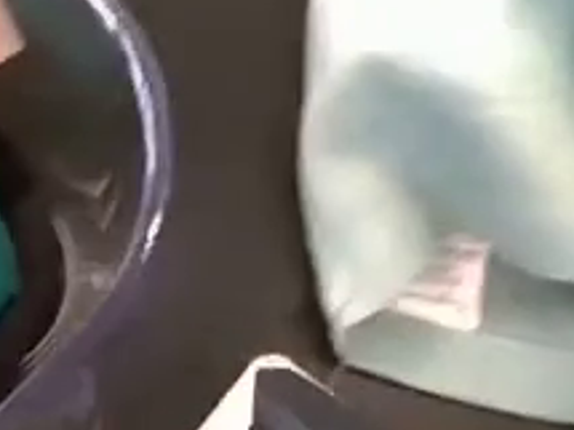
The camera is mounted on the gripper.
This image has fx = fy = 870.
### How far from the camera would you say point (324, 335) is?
About 19.4 cm

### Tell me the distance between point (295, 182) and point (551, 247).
About 5.4 cm

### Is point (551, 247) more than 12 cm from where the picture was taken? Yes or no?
Yes

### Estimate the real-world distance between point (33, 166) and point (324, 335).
About 7.5 cm

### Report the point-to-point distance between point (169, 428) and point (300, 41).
About 9.4 cm

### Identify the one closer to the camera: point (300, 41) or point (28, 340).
Point (28, 340)

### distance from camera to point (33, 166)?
About 19.0 cm

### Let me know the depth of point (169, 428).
About 18.5 cm

